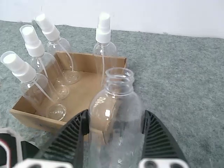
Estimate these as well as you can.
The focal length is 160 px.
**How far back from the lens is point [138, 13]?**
446 mm.

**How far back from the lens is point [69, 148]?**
91 mm.

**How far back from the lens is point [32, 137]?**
271 mm.

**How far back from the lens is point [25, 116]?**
244 mm.

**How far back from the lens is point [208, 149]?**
239 mm.

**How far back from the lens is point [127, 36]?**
435 mm.

